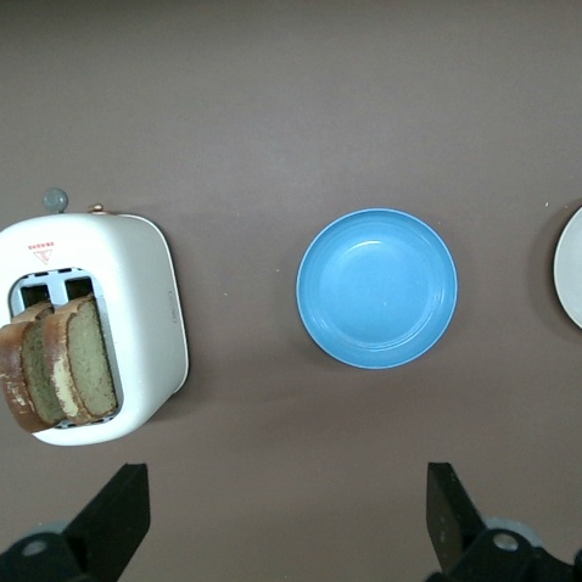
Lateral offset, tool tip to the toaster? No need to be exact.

Left 224 millimeters

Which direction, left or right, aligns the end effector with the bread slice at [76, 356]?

Left

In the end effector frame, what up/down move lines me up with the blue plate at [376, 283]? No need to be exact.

Up 39 millimeters

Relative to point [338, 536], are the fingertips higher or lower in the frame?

Higher

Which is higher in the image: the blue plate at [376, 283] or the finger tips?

The blue plate at [376, 283]

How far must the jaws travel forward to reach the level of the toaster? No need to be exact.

275 millimeters

